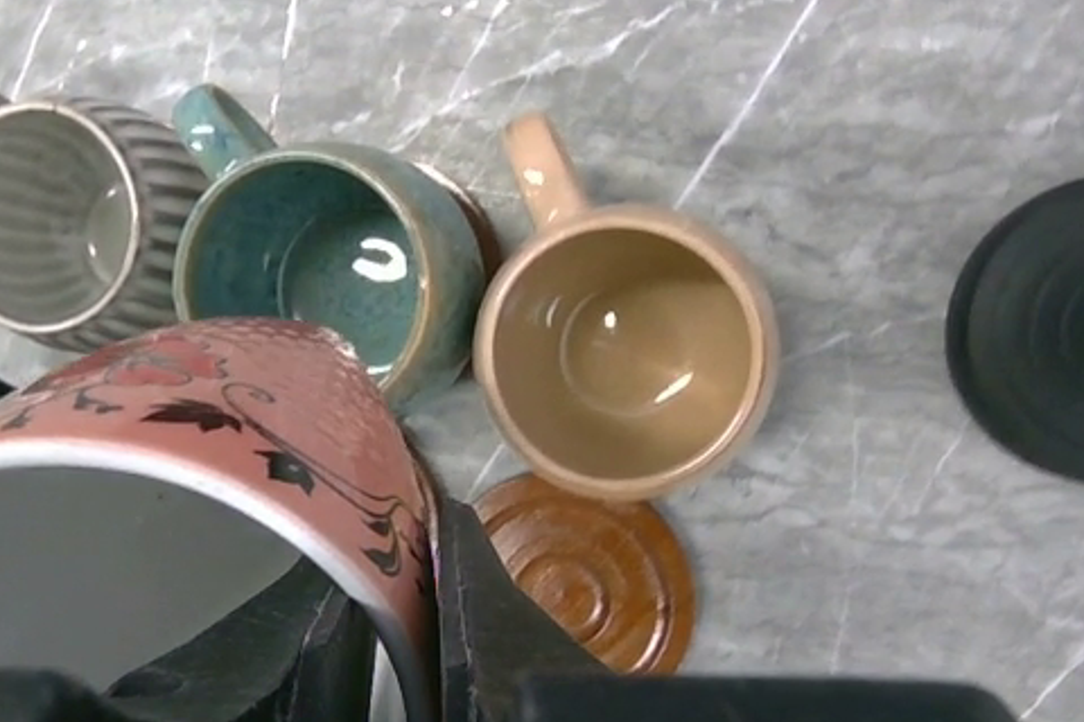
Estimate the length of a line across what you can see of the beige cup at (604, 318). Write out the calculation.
True span ≈ 8.7 cm
Endpoints: (516, 447), (677, 213)
Span in the image = √((677 − 516)² + (447 − 213)²) = 284 px
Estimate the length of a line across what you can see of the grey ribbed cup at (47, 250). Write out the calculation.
True span ≈ 8.9 cm
Endpoints: (33, 337), (74, 99)
Span in the image = √((74 − 33)² + (337 − 99)²) = 242 px
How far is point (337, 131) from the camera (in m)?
0.386
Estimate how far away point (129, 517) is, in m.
0.161
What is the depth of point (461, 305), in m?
0.307
